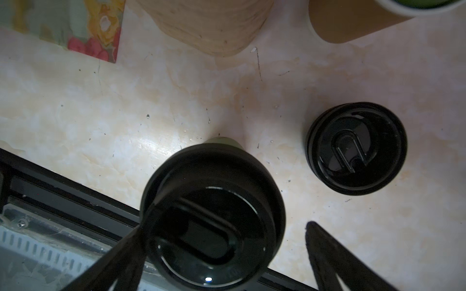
1. Work out how far the gripper fingertips are from the black lid @ 356,141. In m, please.
0.175
